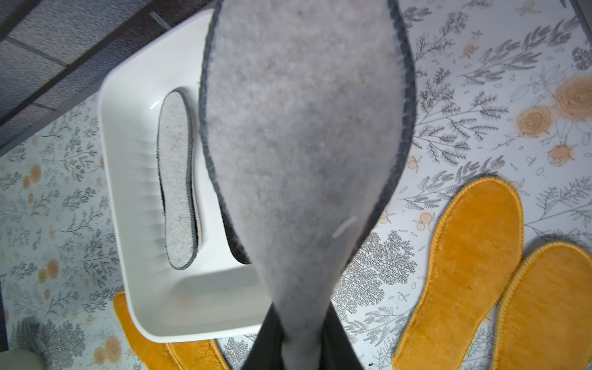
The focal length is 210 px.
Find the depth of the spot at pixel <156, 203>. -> 33 cm.
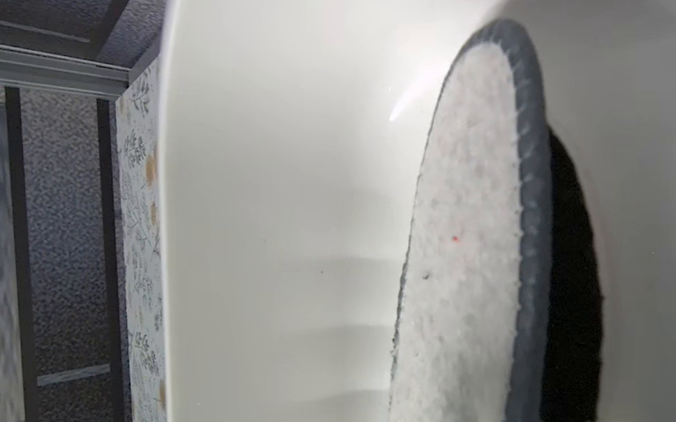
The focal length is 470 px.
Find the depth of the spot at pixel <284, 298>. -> 16 cm.
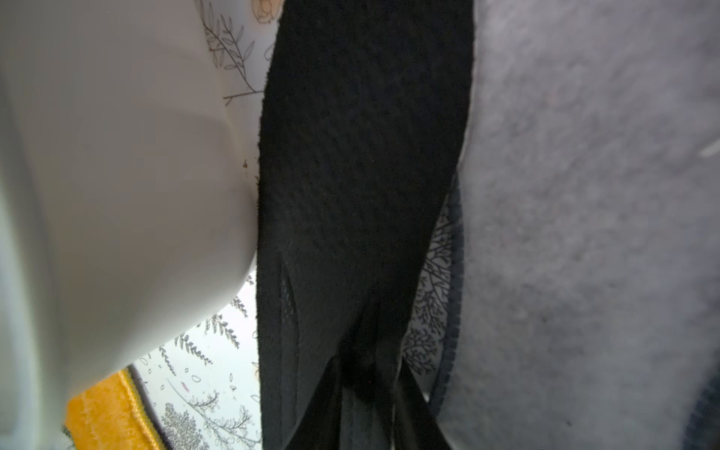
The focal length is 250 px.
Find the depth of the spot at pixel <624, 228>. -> 6 cm.
